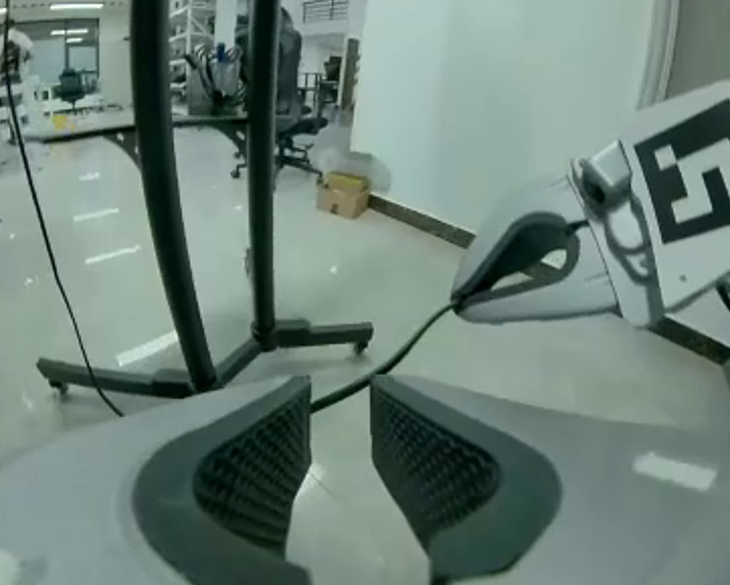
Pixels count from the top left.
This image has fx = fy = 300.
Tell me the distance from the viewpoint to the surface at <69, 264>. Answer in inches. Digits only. 35.6
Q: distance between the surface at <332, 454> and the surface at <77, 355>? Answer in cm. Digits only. 71.9
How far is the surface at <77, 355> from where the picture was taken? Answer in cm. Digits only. 63.9
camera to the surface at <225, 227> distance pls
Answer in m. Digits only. 1.344
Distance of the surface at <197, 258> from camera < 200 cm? Yes
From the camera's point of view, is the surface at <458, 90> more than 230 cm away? No
